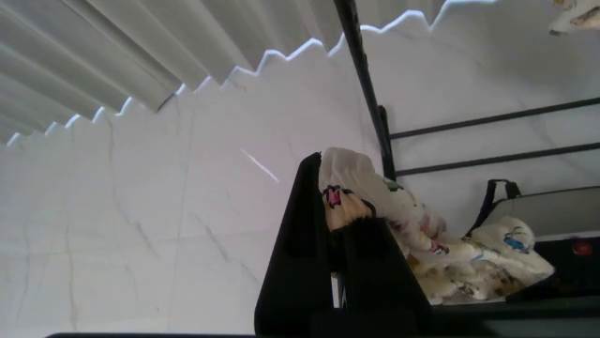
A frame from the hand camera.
The distance from the camera to point (105, 109) exceeds that to point (103, 211) by 29 centimeters.
The range from the camera to point (404, 45) is 125 centimeters.
Of point (42, 221) and point (361, 99), the one sitting further away is point (42, 221).
